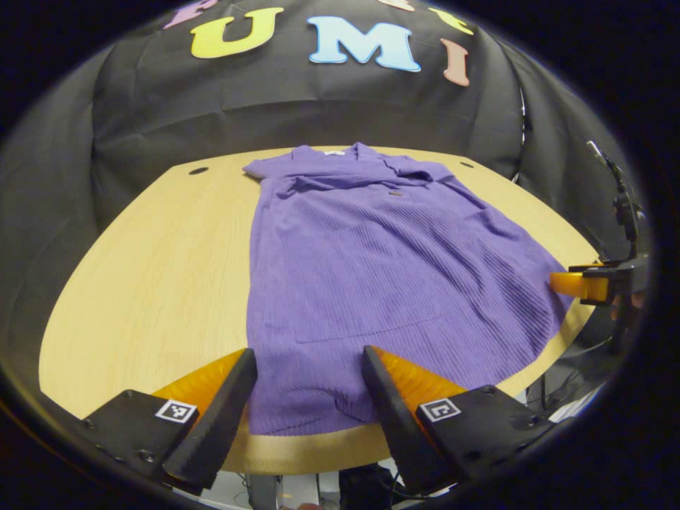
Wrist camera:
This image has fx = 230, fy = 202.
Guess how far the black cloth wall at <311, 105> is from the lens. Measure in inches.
Looks like 23.2 in.
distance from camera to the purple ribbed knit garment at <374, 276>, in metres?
Approximately 0.218 m.
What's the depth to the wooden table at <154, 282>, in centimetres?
Close to 19.5 cm.
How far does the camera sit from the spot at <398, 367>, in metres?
Its depth is about 0.118 m.
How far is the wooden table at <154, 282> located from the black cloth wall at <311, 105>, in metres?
Just about 0.726 m.
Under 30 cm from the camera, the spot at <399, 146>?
no
